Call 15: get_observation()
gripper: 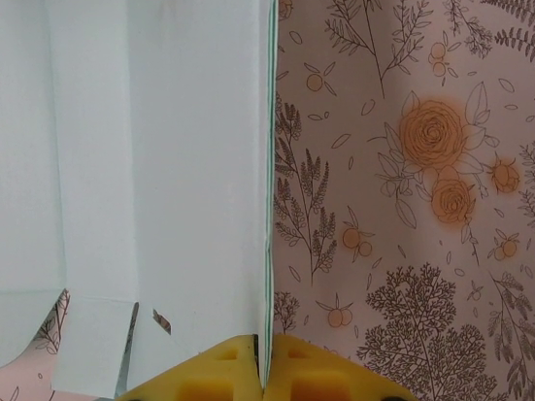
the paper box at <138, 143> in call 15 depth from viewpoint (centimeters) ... 17.7
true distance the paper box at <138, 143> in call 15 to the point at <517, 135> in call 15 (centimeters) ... 22.4
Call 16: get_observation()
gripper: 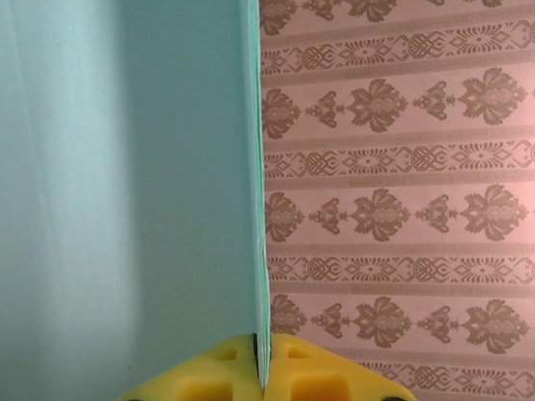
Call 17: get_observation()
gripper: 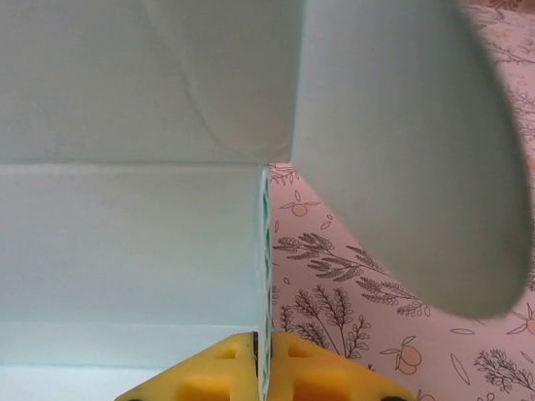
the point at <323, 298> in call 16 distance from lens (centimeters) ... 51.3
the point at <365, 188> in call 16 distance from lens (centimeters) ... 50.0
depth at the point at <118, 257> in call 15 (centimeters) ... 18.7
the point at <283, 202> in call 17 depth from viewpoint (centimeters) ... 23.6
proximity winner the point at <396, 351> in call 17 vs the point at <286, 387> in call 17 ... point at <286, 387> in call 17
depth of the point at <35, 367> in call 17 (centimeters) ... 16.8
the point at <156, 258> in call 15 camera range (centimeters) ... 17.0
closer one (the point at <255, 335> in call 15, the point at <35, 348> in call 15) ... point at <255, 335> in call 15
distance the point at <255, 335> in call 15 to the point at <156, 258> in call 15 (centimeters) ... 9.3
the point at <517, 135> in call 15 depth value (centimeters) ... 23.7
